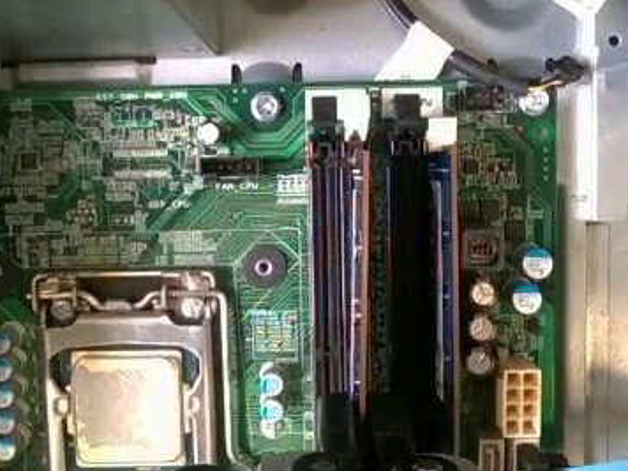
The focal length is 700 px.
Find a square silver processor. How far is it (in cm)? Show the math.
Pixel: (127, 418)
Edges: (126, 349), (129, 465)
Size in pixels = sqrt((129 - 126)^2 + (465 - 349)^2) = 116 px
Physical size ≈ 3.3 cm
Depth = focal length * physical size / size in pixels = 700 * 3.3 / 116 = 19.9 cm
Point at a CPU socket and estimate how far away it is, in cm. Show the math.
Pixel: (134, 343)
Edges: (46, 393), (229, 376)
Size in pixels = sqrt((229 - 46)^2 + (393 - 376)^2) = 184 px
Physical size ≈ 5.0 cm
Depth = focal length * physical size / size in pixels = 700 * 5.0 / 184 = 19.0 cm
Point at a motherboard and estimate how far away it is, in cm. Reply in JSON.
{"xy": [22, 304], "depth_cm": 19.2}
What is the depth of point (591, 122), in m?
0.193
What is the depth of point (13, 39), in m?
0.164
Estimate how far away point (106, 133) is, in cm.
18.9
